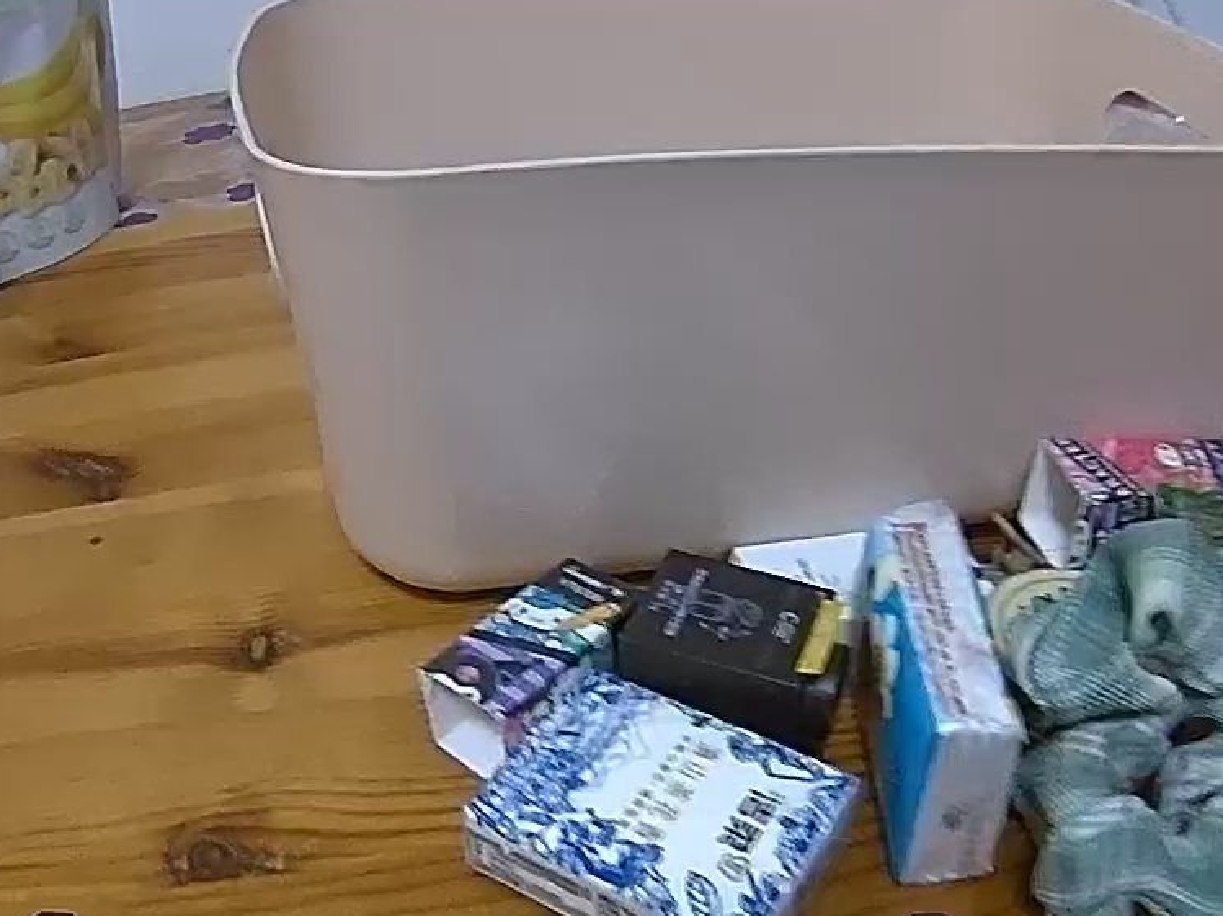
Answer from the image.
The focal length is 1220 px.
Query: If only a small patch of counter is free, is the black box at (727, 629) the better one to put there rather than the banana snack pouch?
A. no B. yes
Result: B.
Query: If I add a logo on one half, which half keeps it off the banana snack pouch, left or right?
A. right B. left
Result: A.
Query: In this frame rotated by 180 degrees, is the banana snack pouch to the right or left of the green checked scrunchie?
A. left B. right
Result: B.
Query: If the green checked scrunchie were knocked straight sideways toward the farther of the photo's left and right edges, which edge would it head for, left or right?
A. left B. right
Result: A.
